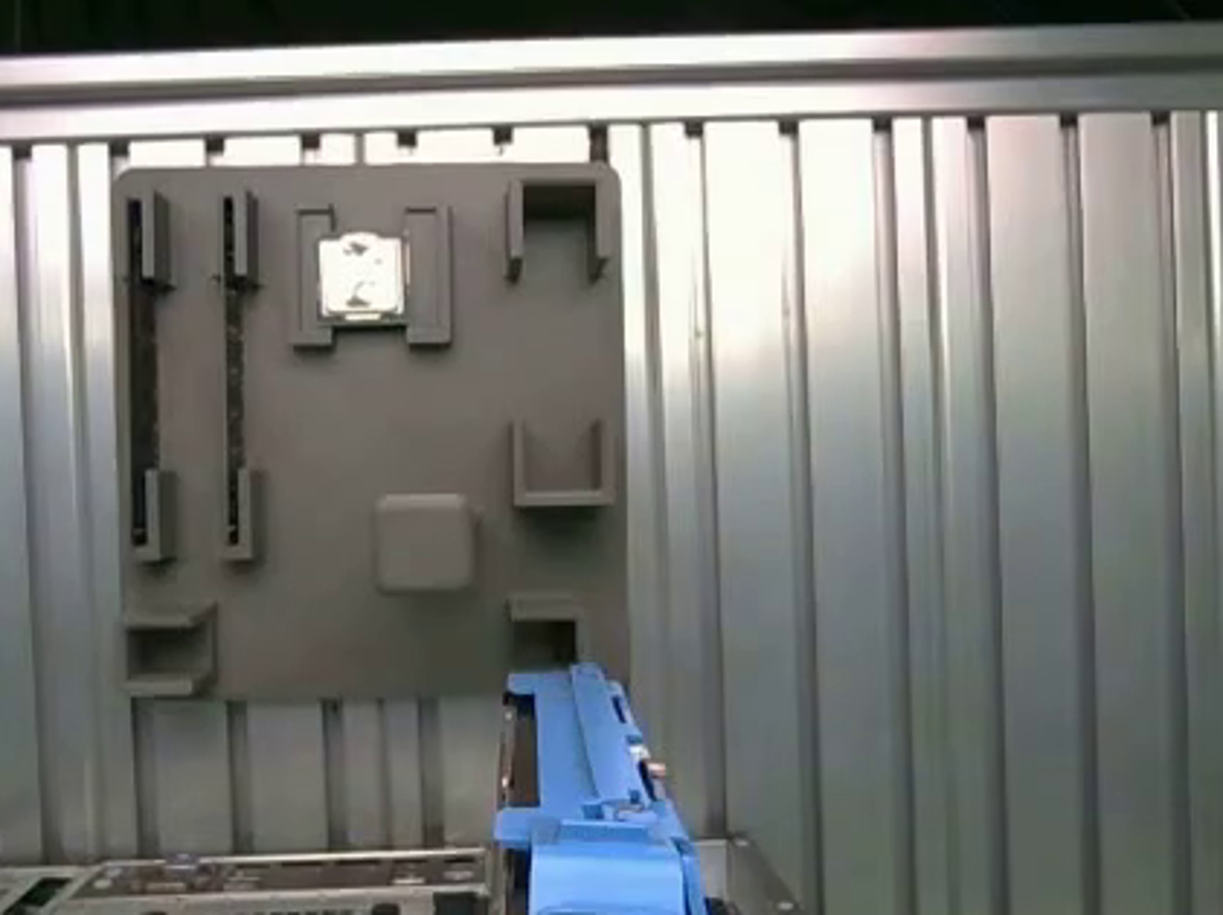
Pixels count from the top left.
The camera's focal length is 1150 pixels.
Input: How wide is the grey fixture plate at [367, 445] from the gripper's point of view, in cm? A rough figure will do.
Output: ~20 cm
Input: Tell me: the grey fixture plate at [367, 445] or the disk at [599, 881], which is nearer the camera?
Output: the disk
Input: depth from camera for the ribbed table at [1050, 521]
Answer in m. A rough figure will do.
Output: ~0.49 m
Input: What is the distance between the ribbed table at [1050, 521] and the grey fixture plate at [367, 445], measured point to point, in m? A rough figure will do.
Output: ~0.29 m
